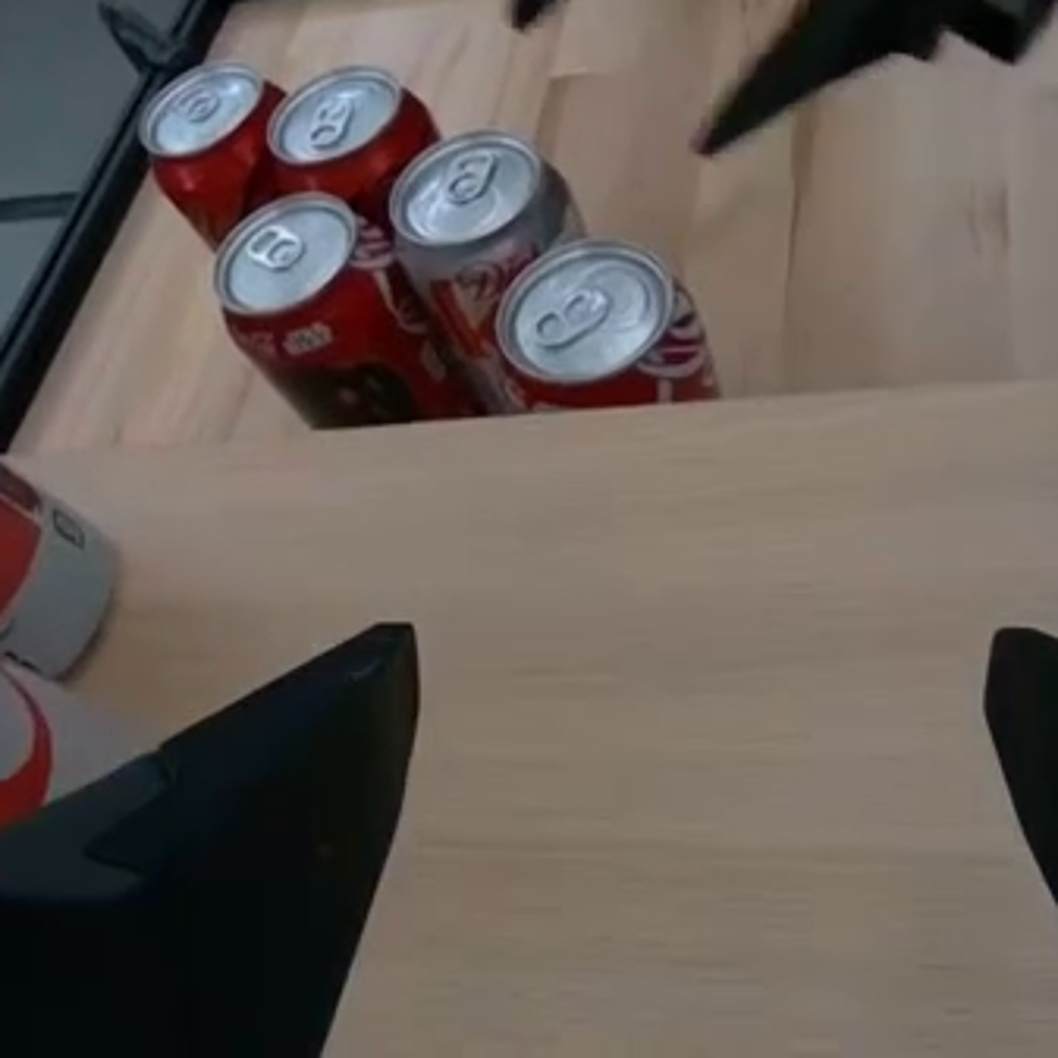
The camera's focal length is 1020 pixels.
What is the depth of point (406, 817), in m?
0.212
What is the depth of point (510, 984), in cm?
19.1
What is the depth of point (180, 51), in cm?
63.4
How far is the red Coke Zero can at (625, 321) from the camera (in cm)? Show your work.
Actual span ~ 6.0 cm
Endpoints: (497, 330), (697, 317)
Span in pixels = sqrt((697 - 497)**2 + (330 - 317)**2) = 200 px
Distance from the camera = focal length * actual span / span in pixels = 1020 * 6.0 / 200 = 30.6 cm
